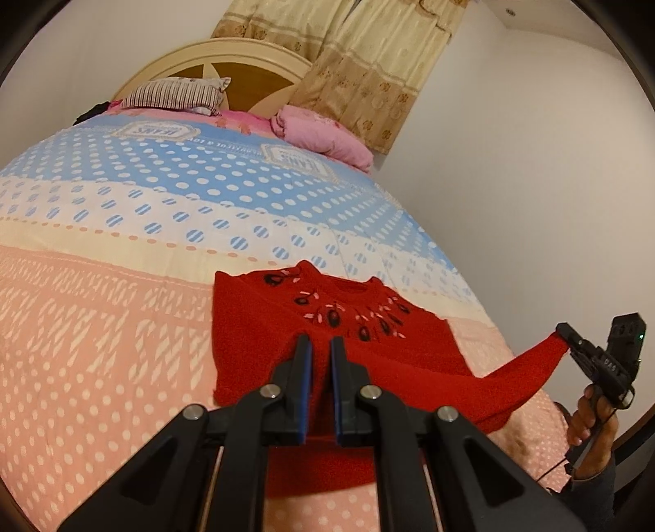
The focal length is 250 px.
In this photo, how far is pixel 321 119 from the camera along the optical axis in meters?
1.335

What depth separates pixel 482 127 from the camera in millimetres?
1266

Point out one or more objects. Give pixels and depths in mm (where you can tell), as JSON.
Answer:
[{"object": "cream headboard", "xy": [246, 53]}, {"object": "pink pillow", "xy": [324, 135], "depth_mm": 1144}, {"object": "striped pillow", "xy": [176, 96], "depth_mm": 921}, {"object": "red knitted sweater", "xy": [262, 327], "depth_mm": 260}, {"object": "bed cover", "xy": [123, 246], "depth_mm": 275}]

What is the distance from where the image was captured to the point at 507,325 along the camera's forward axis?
116.3 centimetres

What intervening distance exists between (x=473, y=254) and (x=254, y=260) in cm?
153.4

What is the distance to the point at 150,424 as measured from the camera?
0.156 m

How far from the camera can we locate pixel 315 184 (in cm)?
76.6

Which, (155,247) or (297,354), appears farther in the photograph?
(155,247)

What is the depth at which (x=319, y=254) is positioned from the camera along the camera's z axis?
1.539ft

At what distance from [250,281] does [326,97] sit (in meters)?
1.578

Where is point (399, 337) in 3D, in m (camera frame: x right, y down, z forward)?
(0.128, 0.093, 0.383)

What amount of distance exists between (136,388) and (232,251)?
0.815 ft

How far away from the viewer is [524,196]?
1.052 meters

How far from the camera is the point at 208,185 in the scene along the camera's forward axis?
489 mm

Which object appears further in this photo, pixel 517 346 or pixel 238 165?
pixel 517 346

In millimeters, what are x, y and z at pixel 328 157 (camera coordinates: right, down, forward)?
(41, -629, 1183)

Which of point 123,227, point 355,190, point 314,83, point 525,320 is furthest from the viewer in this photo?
point 314,83

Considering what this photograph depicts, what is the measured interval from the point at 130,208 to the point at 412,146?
2097 mm
